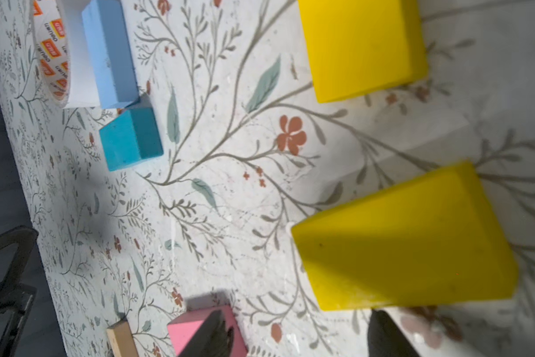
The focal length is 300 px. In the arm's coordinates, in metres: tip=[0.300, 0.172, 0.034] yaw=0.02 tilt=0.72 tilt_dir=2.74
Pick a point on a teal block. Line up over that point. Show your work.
Teal block: pixel (129, 136)
Where the gripper would land: (323, 306)
Error right in the picture ≈ -0.144 m
Error up in the picture ≈ 0.044 m
Picture right, in the arm's axes = (cos(yaw), sin(yaw)) = (cos(0.02), sin(0.02)) = (1.000, 0.020)
Picture up, in the arm's axes = (-sin(yaw), cos(yaw)) = (-0.020, 1.000)
Move = error right × picture right + error up × picture up = -0.144 × (1.000, 0.020) + 0.044 × (-0.020, 1.000) = (-0.145, 0.041) m
New position = tip + move = (0.300, 0.172) + (-0.145, 0.041) = (0.155, 0.213) m
Length of the move = √((-0.145)² + 0.041²) = 0.151 m
Lined up to begin with (within 0.02 m)? 0.151 ≥ 0.02, so no
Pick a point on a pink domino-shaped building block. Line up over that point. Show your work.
Pink domino-shaped building block: pixel (182, 328)
Where the gripper would land: (323, 306)
Error right in the picture ≈ -0.105 m
Error up in the picture ≈ -0.064 m
Picture right, in the arm's axes = (cos(yaw), sin(yaw)) = (cos(0.02), sin(0.02)) = (1.000, 0.020)
Picture up, in the arm's axes = (-sin(yaw), cos(yaw)) = (-0.020, 1.000)
Move = error right × picture right + error up × picture up = -0.105 × (1.000, 0.020) + (-0.064) × (-0.020, 1.000) = (-0.104, -0.066) m
New position = tip + move = (0.300, 0.172) + (-0.104, -0.066) = (0.196, 0.106) m
Length of the move = √((-0.104)² + (-0.066)²) = 0.123 m
Lined up to begin with (within 0.02 m)? 0.123 ≥ 0.02, so no
